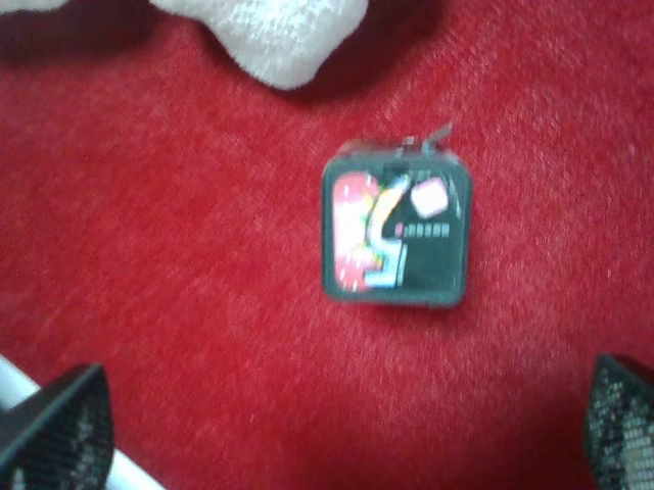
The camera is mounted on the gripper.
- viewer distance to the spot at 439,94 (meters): 0.238
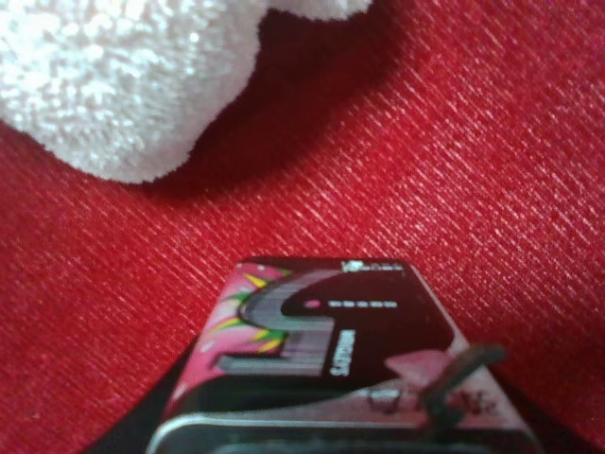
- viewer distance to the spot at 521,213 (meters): 0.134
